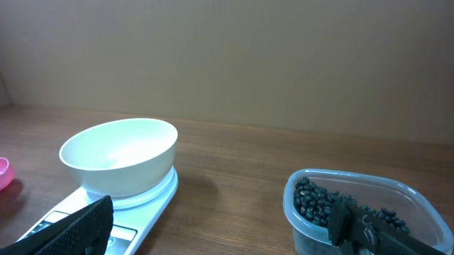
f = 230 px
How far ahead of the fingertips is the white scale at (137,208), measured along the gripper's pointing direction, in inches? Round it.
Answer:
7
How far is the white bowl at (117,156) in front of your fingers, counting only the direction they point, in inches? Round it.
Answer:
11
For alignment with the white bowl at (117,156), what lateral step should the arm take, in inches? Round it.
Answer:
left: 7
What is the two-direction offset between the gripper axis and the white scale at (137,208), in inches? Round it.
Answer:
left: 5, down: 7
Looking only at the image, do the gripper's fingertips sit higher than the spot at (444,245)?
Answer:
yes
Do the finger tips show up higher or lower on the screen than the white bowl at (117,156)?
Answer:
lower
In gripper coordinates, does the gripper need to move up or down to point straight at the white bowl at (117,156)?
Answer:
down
